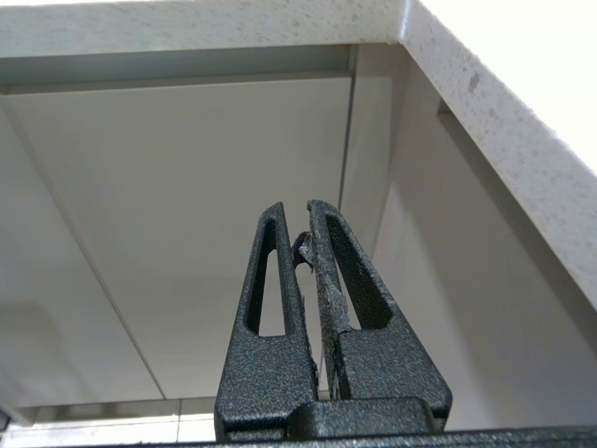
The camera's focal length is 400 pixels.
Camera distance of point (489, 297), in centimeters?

Maybe 25.5 centimeters.

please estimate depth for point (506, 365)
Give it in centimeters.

Looks like 24.1 centimeters.

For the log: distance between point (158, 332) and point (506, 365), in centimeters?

The distance is about 53.4 centimeters.

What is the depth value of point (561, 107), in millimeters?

Maybe 176 millimeters.

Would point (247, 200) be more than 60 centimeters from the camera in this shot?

No.

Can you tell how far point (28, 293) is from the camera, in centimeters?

Roughly 53.5 centimeters from the viewpoint.

